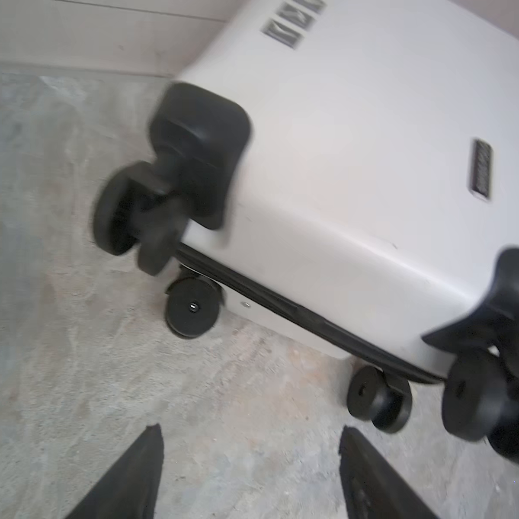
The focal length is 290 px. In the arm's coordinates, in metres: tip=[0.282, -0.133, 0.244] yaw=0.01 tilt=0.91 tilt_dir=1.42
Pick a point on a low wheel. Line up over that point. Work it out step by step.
Low wheel: at (192, 308)
Going straight down, the gripper lands at: (203, 425)
Error right in the picture ≈ -0.021 m
Error up in the picture ≈ 0.105 m
Picture right, in the arm's axes = (cos(yaw), sin(yaw)) = (cos(0.01), sin(0.01)) = (1.000, 0.010)
Picture up, in the arm's axes = (-sin(yaw), cos(yaw)) = (-0.010, 1.000)
Move = error right × picture right + error up × picture up = -0.021 × (1.000, 0.010) + 0.105 × (-0.010, 1.000) = (-0.022, 0.105) m
Goal = tip + move = (0.282, -0.133) + (-0.022, 0.105) = (0.260, -0.028) m
Distance to move = √((-0.022)² + 0.105²) = 0.107 m
Lined up already (within 0.02 m)? 0.107 ≥ 0.02, so no
